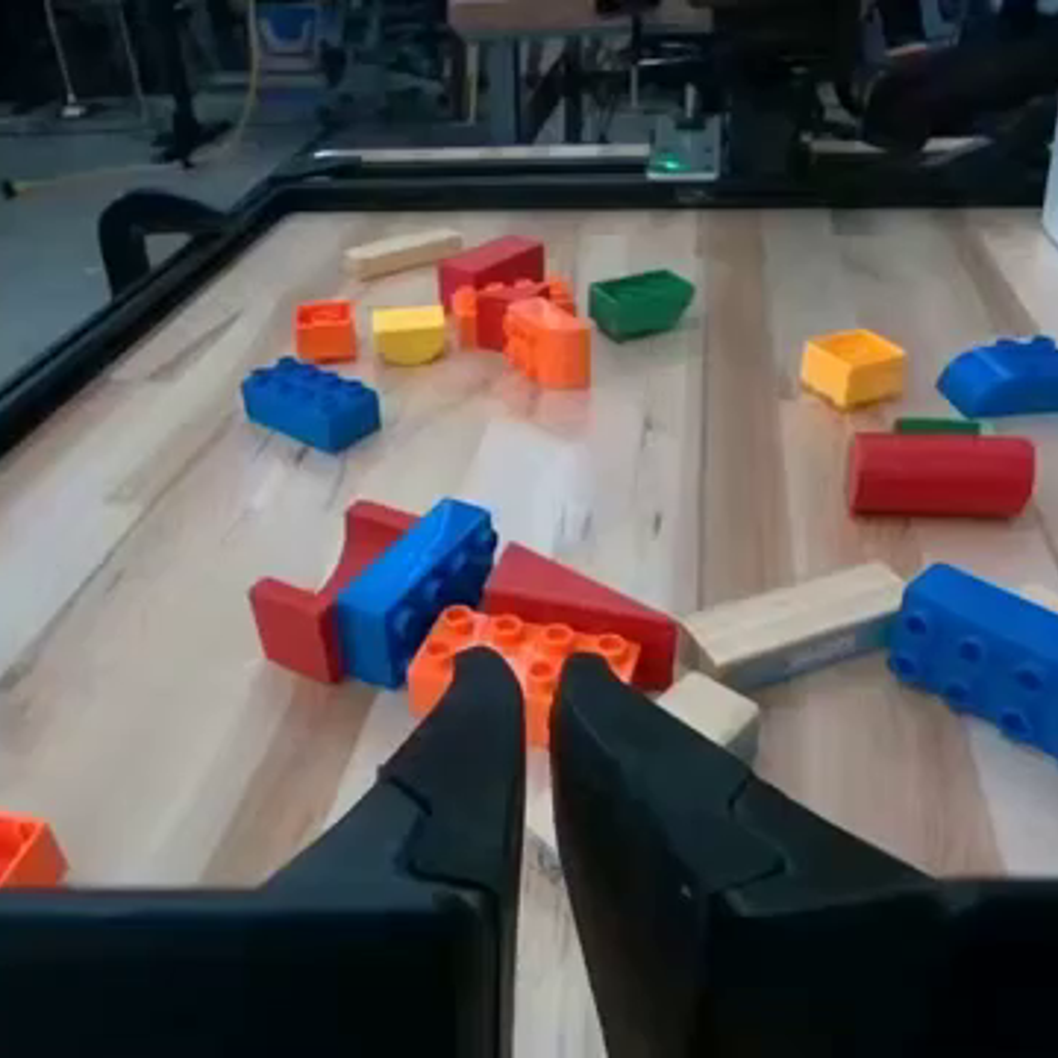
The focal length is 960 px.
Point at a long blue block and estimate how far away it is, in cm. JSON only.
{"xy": [1030, 671], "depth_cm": 25.9}
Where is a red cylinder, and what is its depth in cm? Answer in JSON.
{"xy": [950, 474], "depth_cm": 34.6}
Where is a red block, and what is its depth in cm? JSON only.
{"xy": [539, 589], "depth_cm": 29.9}
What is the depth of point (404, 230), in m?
0.67
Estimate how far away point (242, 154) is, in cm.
380.4
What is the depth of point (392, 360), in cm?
49.6
